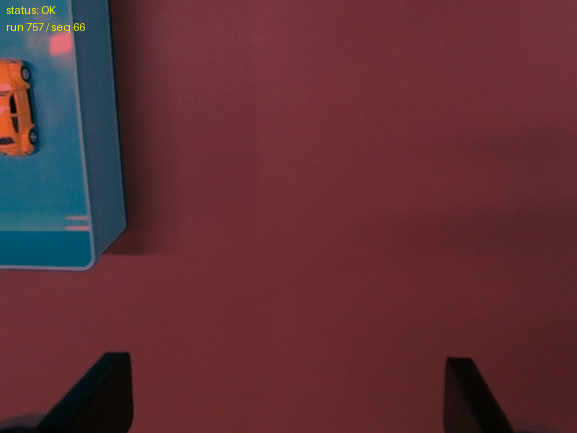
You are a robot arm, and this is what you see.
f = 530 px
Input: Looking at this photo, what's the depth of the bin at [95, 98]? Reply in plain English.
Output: I'd estimate 53.9 centimeters.
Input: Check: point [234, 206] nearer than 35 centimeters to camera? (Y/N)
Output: N
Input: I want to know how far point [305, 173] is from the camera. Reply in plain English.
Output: It's about 59.4 centimeters away.
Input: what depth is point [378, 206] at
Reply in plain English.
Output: Point [378, 206] sits about 59.5 centimeters away.
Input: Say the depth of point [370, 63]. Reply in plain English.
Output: 55.5 centimeters or so.
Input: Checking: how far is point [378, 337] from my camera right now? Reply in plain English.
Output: Around 63.5 centimeters.
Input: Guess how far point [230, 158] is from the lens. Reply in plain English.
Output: It's roughly 59.9 centimeters from the lens.
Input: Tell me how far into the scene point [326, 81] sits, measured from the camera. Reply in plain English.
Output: Roughly 56.5 centimeters.
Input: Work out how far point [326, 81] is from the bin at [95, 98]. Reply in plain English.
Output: Straight line: 23.6 centimeters.
